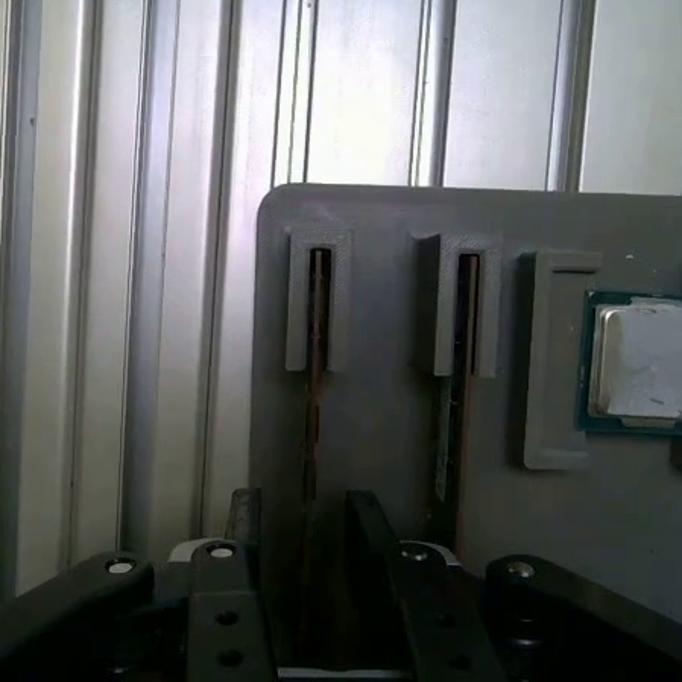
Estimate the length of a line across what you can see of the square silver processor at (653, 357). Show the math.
True size ≈ 3.2 cm
Endpoints: (648, 422), (659, 301)
Size in the image = √((659 − 648)² + (422 − 301)²) = 121 px
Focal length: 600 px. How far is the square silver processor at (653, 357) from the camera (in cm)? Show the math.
Depth = focal length × true size / size in the image = 600 × 3.2 / 121 = 15.9 cm
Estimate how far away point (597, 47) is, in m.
0.168
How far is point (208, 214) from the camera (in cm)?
17.2
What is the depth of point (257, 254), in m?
0.167
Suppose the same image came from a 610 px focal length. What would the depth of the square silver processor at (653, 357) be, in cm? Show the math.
Depth = focal length × true size / size in the image = 610 × 3.2 / 121 = 16.1 cm
